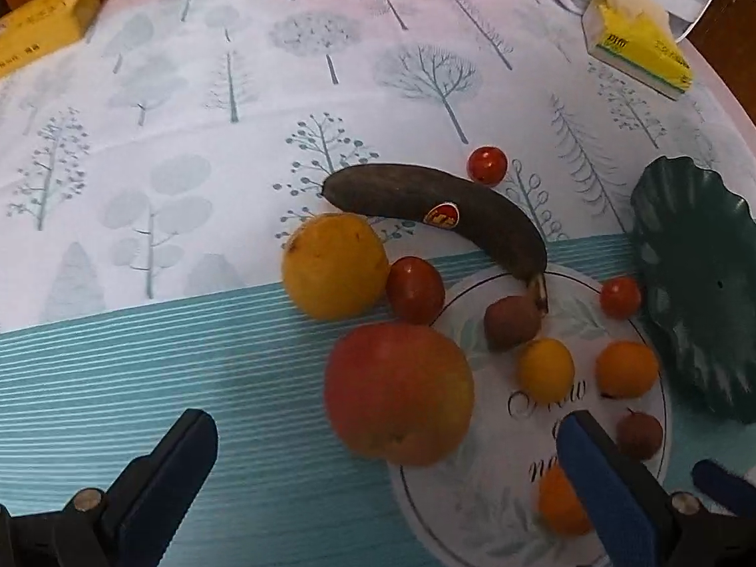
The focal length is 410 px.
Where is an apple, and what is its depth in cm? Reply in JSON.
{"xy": [397, 380], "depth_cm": 15.8}
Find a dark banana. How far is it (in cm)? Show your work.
Pixel: (423, 194)
Edges: (350, 166), (546, 265)
Size in the image = sqrt((546 - 350)^2 + (265 - 166)^2) = 220 px
Actual size ≈ 13.2 cm
Depth = focal length * actual size / size in the image = 410 * 13.2 / 220 = 24.6 cm
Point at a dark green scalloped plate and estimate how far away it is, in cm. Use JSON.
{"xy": [715, 281], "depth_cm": 27.1}
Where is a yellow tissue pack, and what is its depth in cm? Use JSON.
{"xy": [626, 29], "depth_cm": 32.6}
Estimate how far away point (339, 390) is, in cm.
16.4
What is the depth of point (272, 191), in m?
0.249
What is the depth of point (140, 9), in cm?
31.7
